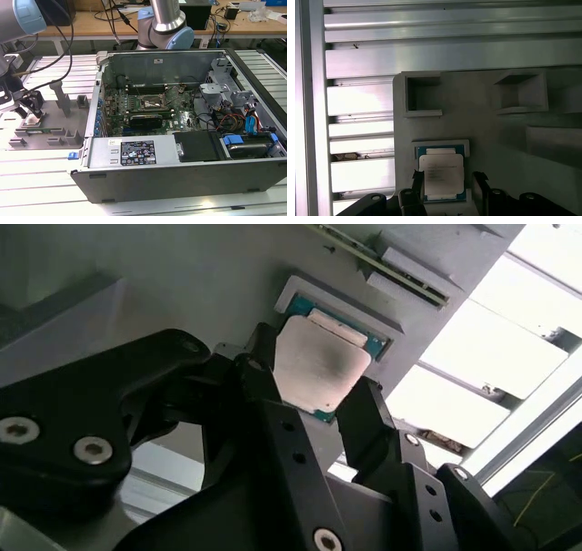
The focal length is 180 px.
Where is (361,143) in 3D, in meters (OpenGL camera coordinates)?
(-0.081, -0.034, -0.188)

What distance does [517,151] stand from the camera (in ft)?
0.624

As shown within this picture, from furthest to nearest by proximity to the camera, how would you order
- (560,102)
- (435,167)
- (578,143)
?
(560,102) → (435,167) → (578,143)

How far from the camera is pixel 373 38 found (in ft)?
0.638

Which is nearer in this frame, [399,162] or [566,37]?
[399,162]

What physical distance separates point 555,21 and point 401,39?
18.1cm

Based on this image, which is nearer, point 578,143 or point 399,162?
point 578,143

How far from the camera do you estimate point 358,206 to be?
0.308 feet

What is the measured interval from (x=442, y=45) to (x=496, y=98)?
0.083 meters

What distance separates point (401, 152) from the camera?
0.598 ft

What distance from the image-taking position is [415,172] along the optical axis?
15.1cm

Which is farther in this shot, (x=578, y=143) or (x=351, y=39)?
(x=351, y=39)

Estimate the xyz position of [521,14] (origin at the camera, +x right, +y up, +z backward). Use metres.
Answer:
(0.099, 0.112, -0.205)

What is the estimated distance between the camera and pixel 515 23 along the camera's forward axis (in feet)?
0.671

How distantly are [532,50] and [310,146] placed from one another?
26.6cm

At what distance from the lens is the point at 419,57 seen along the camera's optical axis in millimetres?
195

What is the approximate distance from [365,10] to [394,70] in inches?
3.00

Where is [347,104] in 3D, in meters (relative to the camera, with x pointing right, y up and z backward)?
(-0.096, 0.006, -0.188)

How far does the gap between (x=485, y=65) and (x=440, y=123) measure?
0.082 metres

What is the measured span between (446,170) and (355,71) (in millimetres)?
141

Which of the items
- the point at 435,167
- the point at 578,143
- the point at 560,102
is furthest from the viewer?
the point at 560,102

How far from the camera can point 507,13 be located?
20.4 centimetres

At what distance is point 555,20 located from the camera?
20.8cm
